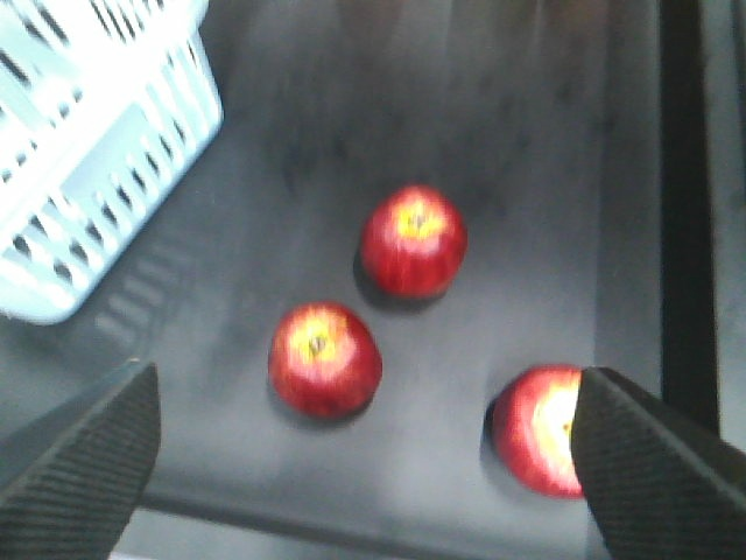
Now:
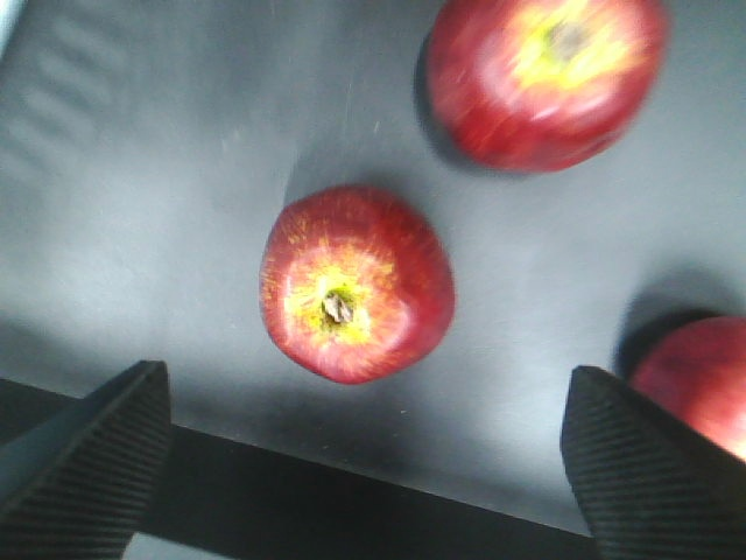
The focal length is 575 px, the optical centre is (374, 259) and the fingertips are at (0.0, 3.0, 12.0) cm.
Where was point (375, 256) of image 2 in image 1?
[337, 318]
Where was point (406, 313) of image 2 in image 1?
[354, 345]
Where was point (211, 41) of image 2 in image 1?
[240, 251]
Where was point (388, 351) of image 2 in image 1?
[345, 368]
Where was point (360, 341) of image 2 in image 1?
[330, 359]
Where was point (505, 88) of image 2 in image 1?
[393, 238]
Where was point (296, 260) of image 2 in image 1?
[297, 319]
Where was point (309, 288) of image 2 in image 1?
[303, 332]
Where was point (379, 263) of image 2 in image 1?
[339, 322]
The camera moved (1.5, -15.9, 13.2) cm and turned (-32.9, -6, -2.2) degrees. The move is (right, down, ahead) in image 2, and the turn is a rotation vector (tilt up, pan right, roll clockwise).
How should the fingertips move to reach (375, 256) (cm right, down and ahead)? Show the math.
Match in image 1: (337, 318)
Lens distortion: small
Without the rotation = (337, 318) rotated by (32.9, 6, 2.2) degrees = (403, -35)
Disparity in y = -35 - 256 = -291 px
Pixels from centre = -35 - 259 = -294 px
Depth = (focal length * move down - pixels from centre * move ahead) / disparity = (575 * (-15.9) - (-294) * 13.2) / (-291) = (-9142.5 - (-3880.8)) / (-291) = -5261.7 / (-291) = 18.1 cm
Right of the camera = (x - centre x) * depth / focal length = (375 - 374) * 18.1 / 575 = 0.0 cm
Down from the camera = (y - centre y) * depth / focal length = (256 - 259) * 18.1 / 575 = -0.1 cm
From the fingertips = (right, down, depth) - fingertips = (0.0, -0.1, 18.1) - (0.0, 3.0, 12.0) = (0.0, -3.1, 6.1) cm
Between the fingers? no
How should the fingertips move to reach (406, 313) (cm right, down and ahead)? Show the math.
Match in image 1: (354, 345)
Lens distortion: small
Without the rotation = (354, 345) rotated by (32.9, 6, 2.2) degrees = (420, -2)
Disparity in y = -2 - 313 = -315 px
Pixels from centre = -2 - 259 = -261 px
Depth = (focal length * move down - pixels from centre * move ahead) / disparity = (575 * (-15.9) - (-261) * 13.2) / (-315) = (-9142.5 - (-3445.2)) / (-315) = -5697.3 / (-315) = 18.1 cm
Right of the camera = (x - centre x) * depth / focal length = (406 - 374) * 18.1 / 575 = 1.0 cm
Down from the camera = (y - centre y) * depth / focal length = (313 - 259) * 18.1 / 575 = 1.7 cm
From the fingertips = (right, down, depth) - fingertips = (1.0, 1.7, 18.1) - (0.0, 3.0, 12.0) = (1.0, -1.3, 6.1) cm
Between the fingers? no
